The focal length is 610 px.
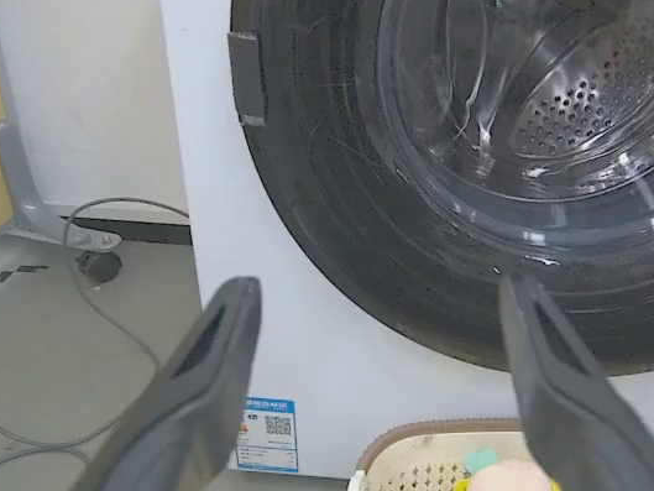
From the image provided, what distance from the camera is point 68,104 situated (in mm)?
1110

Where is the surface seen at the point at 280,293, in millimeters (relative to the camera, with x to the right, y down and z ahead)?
(-42, 44, 552)

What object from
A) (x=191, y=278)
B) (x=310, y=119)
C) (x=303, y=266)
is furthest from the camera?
(x=191, y=278)

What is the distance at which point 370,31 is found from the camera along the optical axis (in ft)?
1.426

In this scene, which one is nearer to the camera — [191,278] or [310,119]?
[310,119]

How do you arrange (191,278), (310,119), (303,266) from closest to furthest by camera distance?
(310,119), (303,266), (191,278)

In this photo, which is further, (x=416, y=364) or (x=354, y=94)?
(x=416, y=364)

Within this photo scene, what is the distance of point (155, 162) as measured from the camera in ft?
3.735

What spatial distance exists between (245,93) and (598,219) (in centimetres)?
30.9

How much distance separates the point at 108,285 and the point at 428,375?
0.709 meters

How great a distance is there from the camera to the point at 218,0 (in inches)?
17.14

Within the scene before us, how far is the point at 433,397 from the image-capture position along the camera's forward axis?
22.97 inches

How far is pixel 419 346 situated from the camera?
555mm

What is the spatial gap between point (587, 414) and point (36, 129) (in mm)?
1225

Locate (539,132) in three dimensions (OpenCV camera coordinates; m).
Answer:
(0.173, -0.092, 0.484)

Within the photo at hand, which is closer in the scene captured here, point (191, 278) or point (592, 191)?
point (592, 191)

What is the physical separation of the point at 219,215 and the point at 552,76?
29.3 cm

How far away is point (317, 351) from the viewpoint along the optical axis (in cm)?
57.9

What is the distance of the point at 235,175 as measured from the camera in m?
0.501

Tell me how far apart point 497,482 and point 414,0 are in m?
0.400

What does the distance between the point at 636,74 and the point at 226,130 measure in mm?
320

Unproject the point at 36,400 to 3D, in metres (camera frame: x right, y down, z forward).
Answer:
(-0.391, 0.210, 0.854)

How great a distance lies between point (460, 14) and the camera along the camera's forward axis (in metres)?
0.445
